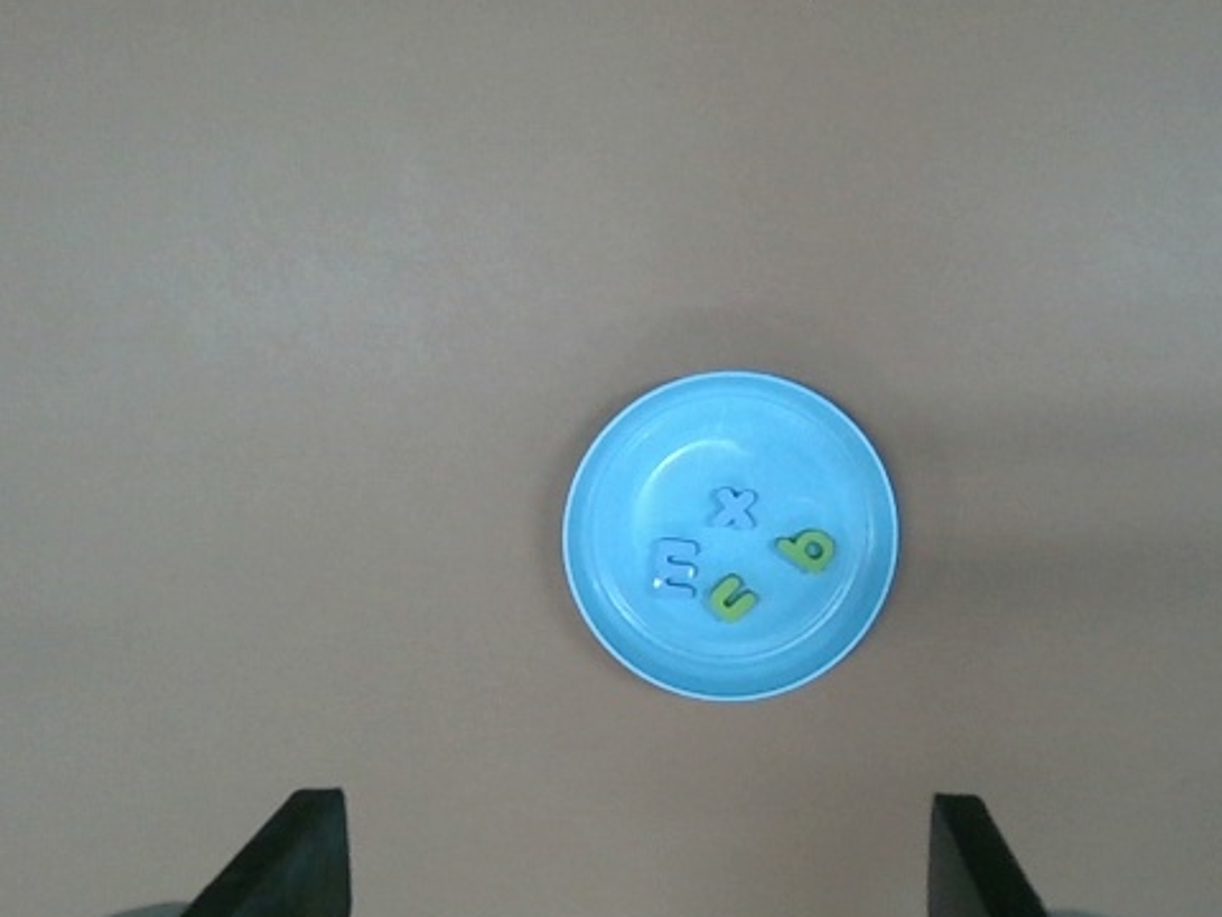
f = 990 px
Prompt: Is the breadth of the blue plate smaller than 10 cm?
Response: no

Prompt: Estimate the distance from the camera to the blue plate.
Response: 60.9 cm

